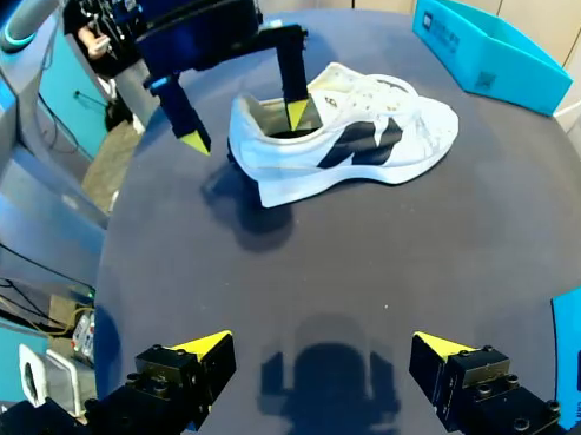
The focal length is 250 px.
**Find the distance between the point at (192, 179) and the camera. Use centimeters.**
33.4 cm

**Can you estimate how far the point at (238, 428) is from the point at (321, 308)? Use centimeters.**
16.0 cm

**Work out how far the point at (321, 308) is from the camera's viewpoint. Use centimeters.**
23.0 cm

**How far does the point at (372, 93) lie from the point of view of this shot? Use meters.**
0.217 m

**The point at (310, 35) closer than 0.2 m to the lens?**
no

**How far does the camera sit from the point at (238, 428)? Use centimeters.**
18.2 cm

